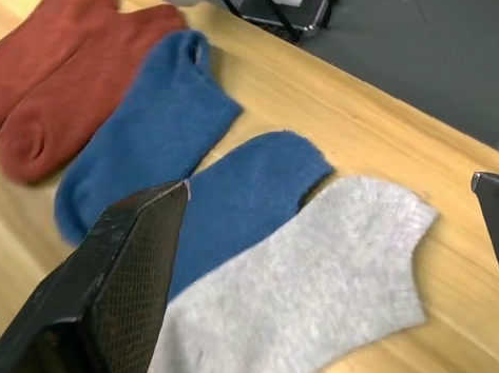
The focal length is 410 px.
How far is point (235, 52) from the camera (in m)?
0.318
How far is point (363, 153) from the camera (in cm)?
26.6
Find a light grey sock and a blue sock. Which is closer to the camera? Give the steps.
Light grey sock: pixel (324, 288), depth ≈ 23.7 cm
Blue sock: pixel (174, 114), depth ≈ 30.4 cm
Depths: 23.7 < 30.4
Answer: light grey sock
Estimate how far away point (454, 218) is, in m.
0.238
